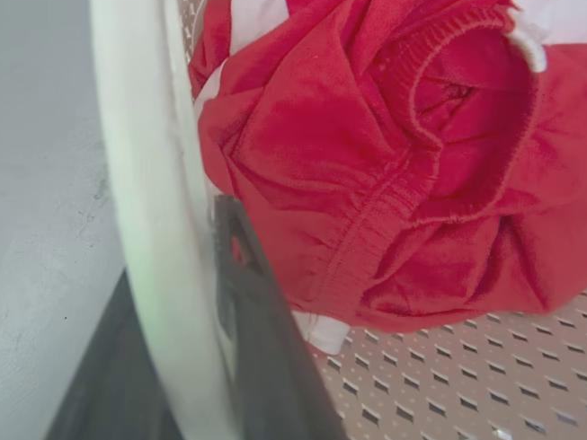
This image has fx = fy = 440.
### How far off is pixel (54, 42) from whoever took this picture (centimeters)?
34.9

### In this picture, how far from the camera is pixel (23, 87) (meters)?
0.348

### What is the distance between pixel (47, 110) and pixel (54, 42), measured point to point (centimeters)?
6.2

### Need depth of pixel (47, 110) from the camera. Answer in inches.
14.0

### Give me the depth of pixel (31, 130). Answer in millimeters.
355

